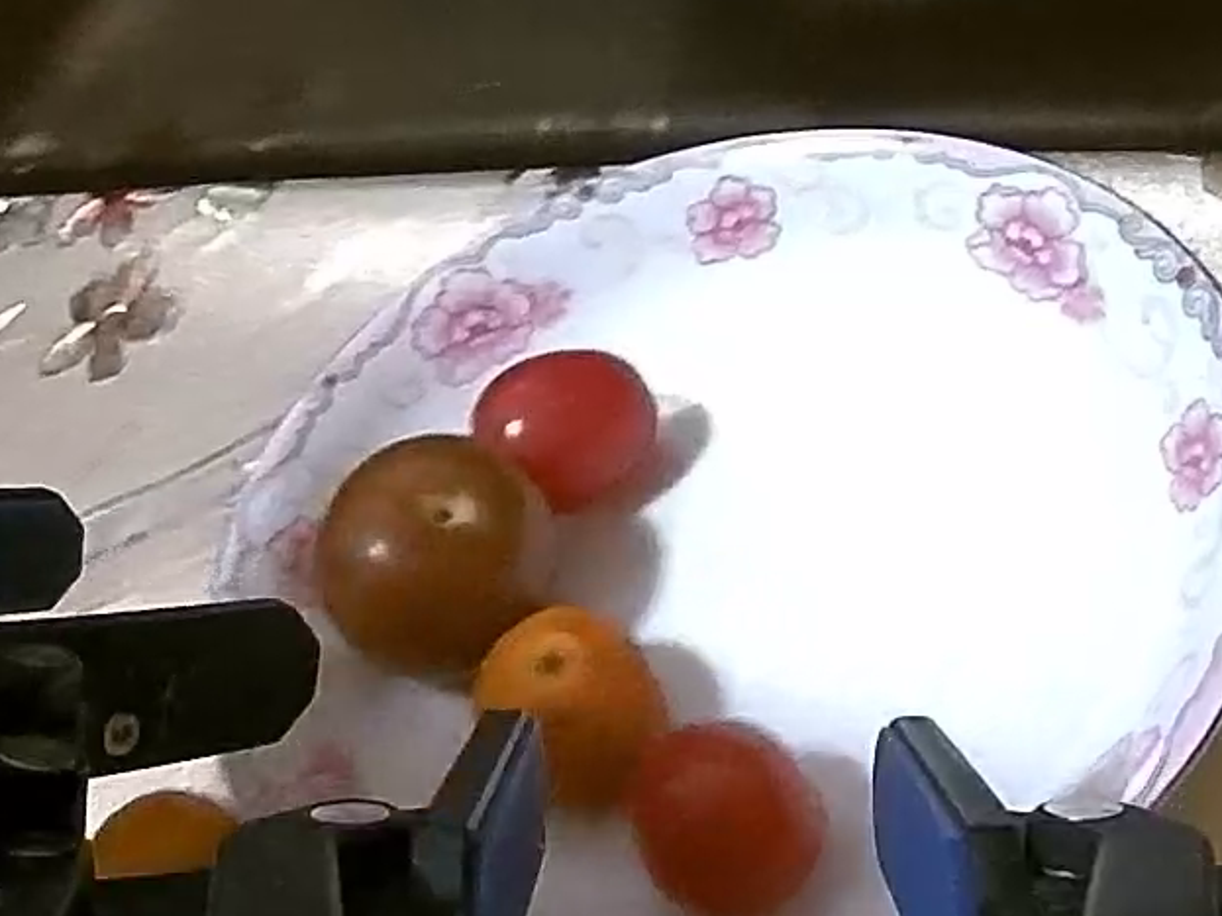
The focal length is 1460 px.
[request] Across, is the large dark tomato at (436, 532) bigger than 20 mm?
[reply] yes
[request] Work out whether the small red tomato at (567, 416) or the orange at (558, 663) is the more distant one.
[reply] the small red tomato
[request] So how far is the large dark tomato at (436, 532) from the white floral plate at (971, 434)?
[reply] 0.095 m
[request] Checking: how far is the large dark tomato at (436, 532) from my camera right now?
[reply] 0.228 m
